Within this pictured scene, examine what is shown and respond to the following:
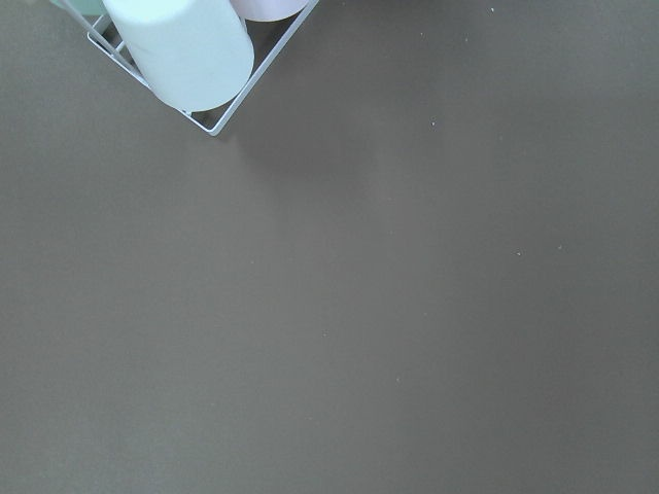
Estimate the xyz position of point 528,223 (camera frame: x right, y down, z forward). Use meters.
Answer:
(0.170, -0.022, 0.410)

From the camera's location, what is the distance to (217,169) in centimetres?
40.5

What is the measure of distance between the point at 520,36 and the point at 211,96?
0.890 ft

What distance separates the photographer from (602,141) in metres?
0.410

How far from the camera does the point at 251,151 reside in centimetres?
40.5

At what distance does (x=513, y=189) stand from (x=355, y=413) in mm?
234

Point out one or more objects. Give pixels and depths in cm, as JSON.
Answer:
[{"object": "cup rack", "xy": [214, 130], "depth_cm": 39.8}]

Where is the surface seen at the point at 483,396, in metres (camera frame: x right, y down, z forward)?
(0.132, 0.126, 0.411)

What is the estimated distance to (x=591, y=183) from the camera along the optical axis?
1.347 feet

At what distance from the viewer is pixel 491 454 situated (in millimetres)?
412

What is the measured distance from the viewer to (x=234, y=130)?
0.404 meters

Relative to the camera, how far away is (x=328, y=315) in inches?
16.09

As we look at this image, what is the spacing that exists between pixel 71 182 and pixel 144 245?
0.265 feet

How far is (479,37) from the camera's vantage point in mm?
407

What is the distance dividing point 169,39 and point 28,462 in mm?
370
